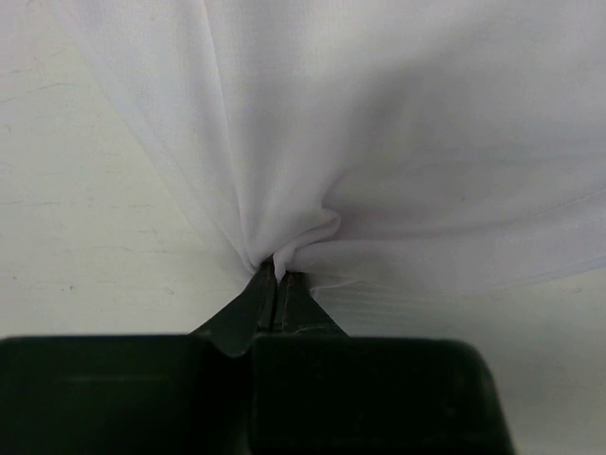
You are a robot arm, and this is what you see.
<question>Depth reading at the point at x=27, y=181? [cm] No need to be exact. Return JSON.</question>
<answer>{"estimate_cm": 16}</answer>
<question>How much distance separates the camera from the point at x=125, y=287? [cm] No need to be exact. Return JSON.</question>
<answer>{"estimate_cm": 17}</answer>
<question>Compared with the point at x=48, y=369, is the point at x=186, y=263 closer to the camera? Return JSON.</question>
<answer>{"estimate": false}</answer>
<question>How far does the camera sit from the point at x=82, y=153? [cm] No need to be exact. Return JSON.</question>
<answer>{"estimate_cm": 15}</answer>
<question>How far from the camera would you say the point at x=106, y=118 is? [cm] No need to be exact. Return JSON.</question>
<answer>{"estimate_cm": 14}</answer>
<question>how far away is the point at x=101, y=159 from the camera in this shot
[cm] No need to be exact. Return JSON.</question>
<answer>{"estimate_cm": 15}</answer>
